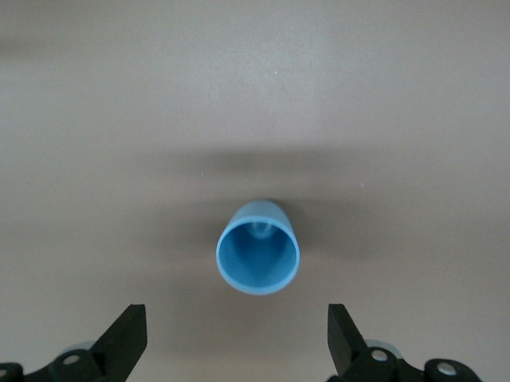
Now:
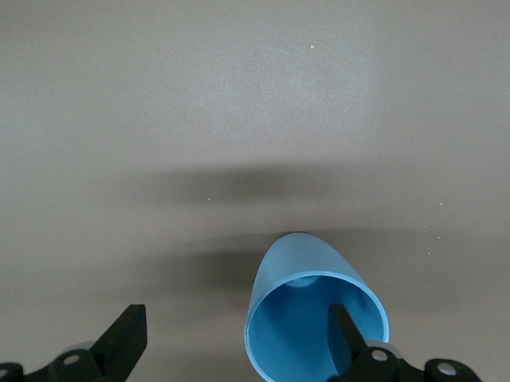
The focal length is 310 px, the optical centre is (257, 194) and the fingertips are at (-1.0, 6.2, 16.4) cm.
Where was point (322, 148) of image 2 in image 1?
[281, 139]
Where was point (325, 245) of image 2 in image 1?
[275, 207]
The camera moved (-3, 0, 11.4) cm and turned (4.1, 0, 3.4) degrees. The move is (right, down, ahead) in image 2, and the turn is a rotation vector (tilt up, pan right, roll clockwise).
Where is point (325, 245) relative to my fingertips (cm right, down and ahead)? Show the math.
Same point in image 1: (275, 207)
Lens distortion: small
With the camera's turn undone = (275, 207) rotated by (-4.1, 0, -3.4) degrees = (277, 228)
Shift in x = 277 - 325 = -48 px
Pixels from centre = 277 - 257 = 20 px
Depth = (focal length * move right - pixels from centre * move ahead) / shift = (310 * (-3) - 20 * 11.4) / (-48) = (-930 - 228) / (-48) = -1158 / (-48) = 24.1 cm
Right of the camera = (x - centre x) * depth / focal length = (325 - 257) * 24.1 / 310 = 5.3 cm
Down from the camera = (y - centre y) * depth / focal length = (245 - 194) * 24.1 / 310 = 4.0 cm
From the fingertips = (right, down, depth) - fingertips = (5.3, 4.0, 24.1) - (-1.0, 6.2, 16.4) = (6.3, -2.2, 7.7) cm
Is that point where the fingertips would close? no
